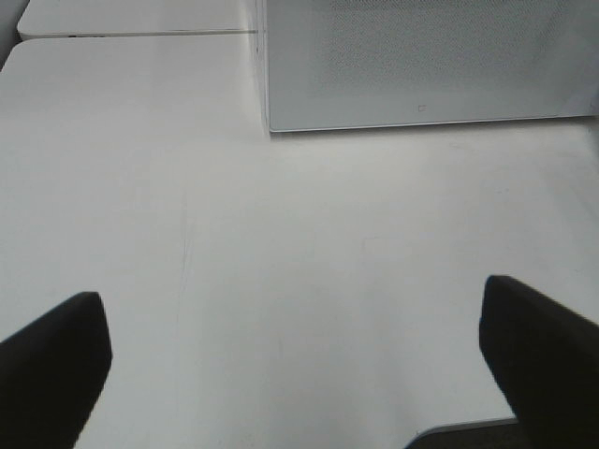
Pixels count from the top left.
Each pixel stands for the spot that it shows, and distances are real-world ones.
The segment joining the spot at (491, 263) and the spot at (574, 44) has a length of 24.1 centimetres.
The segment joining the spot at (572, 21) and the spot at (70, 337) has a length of 50.9 centimetres.
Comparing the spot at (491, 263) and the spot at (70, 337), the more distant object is the spot at (491, 263).
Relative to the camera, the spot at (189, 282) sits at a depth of 40.9 centimetres.
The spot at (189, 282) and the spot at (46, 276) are 12.7 centimetres apart.
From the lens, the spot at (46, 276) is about 41.2 centimetres away.
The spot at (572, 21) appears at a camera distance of 44.7 centimetres.
